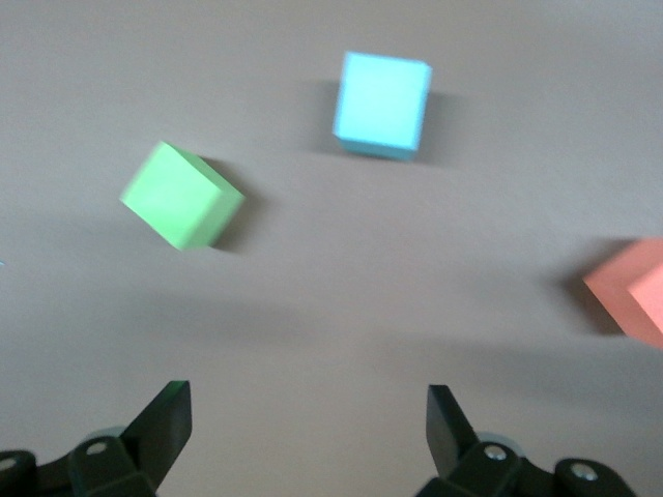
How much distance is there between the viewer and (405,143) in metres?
0.291

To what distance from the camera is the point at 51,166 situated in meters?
0.386

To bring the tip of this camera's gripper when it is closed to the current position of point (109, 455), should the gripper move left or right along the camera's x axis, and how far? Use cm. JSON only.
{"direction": "left", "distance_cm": 4.7}

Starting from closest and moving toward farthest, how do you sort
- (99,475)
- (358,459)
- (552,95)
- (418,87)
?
1. (99,475)
2. (418,87)
3. (552,95)
4. (358,459)

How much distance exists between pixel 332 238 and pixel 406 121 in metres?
0.121

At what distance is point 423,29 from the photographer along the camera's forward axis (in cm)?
34.1

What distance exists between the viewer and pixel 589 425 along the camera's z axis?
13.52 inches

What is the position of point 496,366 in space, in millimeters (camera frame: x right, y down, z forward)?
(142, 99, 350)

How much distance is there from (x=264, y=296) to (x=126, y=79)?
24.1 centimetres

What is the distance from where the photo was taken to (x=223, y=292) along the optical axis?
1.226 feet

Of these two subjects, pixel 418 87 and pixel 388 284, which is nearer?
pixel 418 87

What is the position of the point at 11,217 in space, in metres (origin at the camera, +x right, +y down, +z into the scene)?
(-0.319, -0.035, 0.393)

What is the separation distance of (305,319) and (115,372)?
0.648ft

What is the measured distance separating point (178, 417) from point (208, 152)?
0.919 ft

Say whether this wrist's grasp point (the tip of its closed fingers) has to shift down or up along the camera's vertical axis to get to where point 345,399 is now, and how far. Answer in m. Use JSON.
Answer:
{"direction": "down", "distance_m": 0.071}

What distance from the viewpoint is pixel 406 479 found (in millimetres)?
364

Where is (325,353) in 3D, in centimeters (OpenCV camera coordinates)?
(-0.8, 9.2, 36.6)

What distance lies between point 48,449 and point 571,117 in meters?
0.583

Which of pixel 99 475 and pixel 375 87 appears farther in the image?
pixel 375 87

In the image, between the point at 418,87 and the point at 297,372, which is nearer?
the point at 418,87

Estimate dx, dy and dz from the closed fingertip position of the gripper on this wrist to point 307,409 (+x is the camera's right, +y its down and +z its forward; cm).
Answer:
(-1.5, 8.3, 20.6)

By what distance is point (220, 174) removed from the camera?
368 mm

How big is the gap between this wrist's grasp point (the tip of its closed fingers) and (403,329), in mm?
205

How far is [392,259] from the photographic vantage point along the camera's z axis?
0.355 meters

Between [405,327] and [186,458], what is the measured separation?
0.247 m

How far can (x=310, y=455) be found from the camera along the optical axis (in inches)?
14.68

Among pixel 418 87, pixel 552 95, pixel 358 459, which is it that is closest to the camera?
pixel 418 87
